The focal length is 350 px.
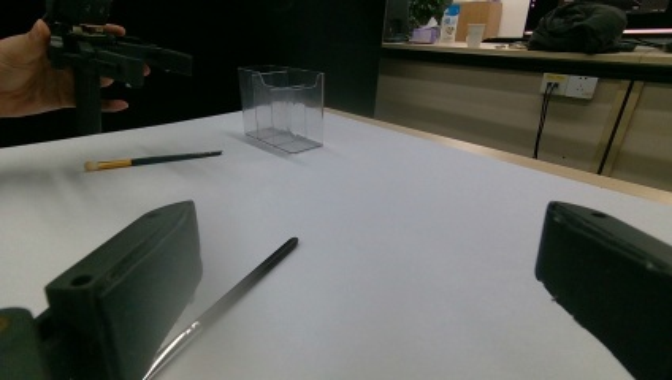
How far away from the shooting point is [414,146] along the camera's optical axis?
1.618 feet

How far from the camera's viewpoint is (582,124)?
128.0 centimetres

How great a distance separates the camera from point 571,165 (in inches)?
53.24

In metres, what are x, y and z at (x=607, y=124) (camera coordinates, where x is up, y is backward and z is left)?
(0.235, -1.231, -0.982)

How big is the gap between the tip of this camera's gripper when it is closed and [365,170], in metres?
0.303

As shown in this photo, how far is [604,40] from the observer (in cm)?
115.1

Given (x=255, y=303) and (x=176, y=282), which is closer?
(x=176, y=282)

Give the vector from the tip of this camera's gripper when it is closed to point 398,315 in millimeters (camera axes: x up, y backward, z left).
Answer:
(-70, -95, -29)

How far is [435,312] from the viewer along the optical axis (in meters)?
0.210

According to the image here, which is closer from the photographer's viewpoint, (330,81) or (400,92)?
(330,81)

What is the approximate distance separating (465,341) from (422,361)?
0.030 meters

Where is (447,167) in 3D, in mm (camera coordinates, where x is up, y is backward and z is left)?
(28, -425, -139)

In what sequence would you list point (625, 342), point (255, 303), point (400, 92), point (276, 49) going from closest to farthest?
point (625, 342), point (255, 303), point (276, 49), point (400, 92)

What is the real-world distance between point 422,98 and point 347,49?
0.517 metres

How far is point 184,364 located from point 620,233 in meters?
0.193

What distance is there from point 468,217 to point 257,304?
202 millimetres

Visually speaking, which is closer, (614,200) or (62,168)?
(614,200)

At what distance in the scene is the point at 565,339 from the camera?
0.191m

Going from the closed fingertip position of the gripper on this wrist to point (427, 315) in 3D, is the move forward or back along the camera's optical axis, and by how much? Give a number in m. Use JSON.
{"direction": "forward", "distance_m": 0.095}

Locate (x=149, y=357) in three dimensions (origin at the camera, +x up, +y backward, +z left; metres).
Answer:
(-0.032, -0.066, 0.036)

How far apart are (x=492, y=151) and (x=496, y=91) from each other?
104.4cm

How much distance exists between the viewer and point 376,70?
1.452 metres

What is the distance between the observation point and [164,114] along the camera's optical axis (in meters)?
0.892

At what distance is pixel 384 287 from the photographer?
23.1cm

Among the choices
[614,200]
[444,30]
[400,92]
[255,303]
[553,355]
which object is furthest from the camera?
[444,30]

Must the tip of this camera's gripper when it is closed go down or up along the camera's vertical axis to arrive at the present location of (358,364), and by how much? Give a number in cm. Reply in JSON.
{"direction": "down", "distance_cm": 8.5}

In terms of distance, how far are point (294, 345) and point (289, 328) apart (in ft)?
0.042
